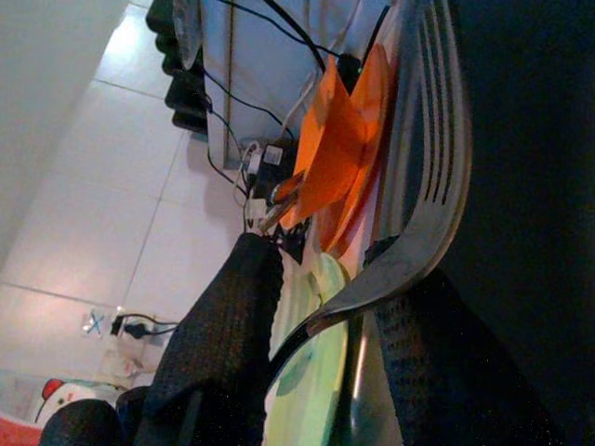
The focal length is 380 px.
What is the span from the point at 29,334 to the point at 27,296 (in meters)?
0.086

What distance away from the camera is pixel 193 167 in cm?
98.9

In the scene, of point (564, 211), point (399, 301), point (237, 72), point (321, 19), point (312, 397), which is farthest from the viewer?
point (237, 72)

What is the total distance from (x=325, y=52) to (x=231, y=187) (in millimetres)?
545

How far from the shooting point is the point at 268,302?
7.5 cm

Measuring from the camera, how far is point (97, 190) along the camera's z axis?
3.093 ft

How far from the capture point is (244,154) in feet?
2.909

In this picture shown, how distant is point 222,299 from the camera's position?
6.9 cm

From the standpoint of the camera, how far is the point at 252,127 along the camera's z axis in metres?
0.808

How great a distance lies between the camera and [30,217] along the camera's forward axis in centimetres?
90.9

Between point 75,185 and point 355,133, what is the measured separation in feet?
2.735

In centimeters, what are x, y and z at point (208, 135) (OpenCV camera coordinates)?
(-20.8, -19.1, 85.5)

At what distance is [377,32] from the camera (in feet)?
1.515

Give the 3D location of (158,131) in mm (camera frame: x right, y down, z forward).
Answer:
(-380, -234, 1002)

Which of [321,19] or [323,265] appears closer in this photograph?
[323,265]

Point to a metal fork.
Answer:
(423,186)

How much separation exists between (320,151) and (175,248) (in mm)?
677

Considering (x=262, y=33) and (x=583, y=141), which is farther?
(x=262, y=33)
